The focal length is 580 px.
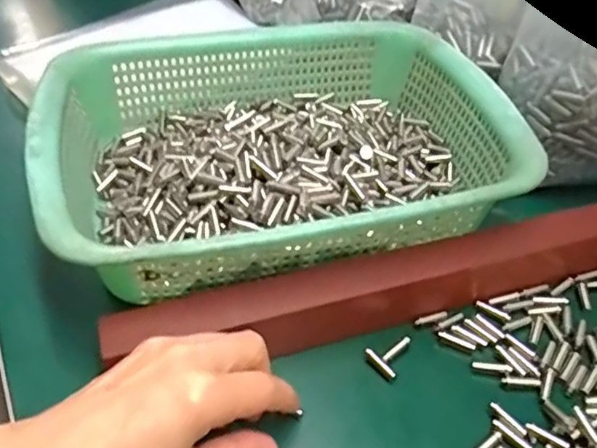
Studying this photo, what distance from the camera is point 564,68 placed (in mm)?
374

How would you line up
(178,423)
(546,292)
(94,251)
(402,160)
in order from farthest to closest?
1. (402,160)
2. (546,292)
3. (94,251)
4. (178,423)

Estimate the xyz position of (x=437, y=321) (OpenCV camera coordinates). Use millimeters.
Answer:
(81, 57, 338)

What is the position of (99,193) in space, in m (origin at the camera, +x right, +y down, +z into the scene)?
(-0.135, -0.021, 0.392)

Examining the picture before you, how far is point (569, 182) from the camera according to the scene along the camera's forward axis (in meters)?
0.41

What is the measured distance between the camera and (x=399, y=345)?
32.6 cm

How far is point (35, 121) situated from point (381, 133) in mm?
240

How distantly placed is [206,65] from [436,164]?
19.0cm

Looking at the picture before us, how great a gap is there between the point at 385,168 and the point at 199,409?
0.757ft

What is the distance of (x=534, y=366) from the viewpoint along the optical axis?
1.038 feet

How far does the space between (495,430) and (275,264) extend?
14.2 cm

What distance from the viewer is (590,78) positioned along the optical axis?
373mm

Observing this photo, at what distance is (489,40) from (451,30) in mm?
29

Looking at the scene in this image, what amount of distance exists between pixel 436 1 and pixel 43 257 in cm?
36.6

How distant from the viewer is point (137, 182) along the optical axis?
389mm

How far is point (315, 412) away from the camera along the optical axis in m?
0.30

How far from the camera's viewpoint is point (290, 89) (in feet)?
1.55

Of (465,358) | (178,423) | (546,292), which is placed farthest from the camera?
(546,292)

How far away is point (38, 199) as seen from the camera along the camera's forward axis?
0.987ft

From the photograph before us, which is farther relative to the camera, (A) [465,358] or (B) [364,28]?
(B) [364,28]

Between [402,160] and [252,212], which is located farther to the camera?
[402,160]

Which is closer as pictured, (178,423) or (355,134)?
(178,423)

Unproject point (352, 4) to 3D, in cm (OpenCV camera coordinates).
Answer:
(4.7, -19.1, 50.1)
